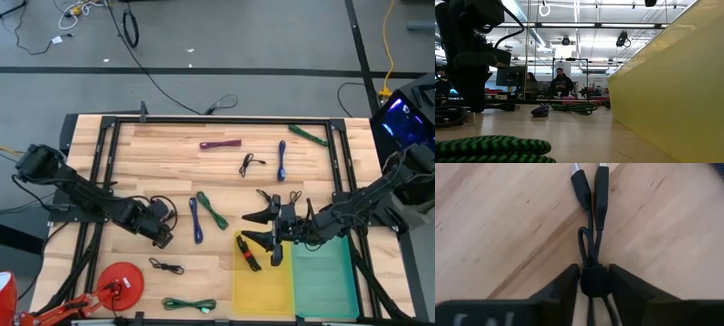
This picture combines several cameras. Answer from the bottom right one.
Input: distance gripper fingertips→the wrap at column 594, row 281 in centimeters? Say it as you would aloud.
Output: two centimetres
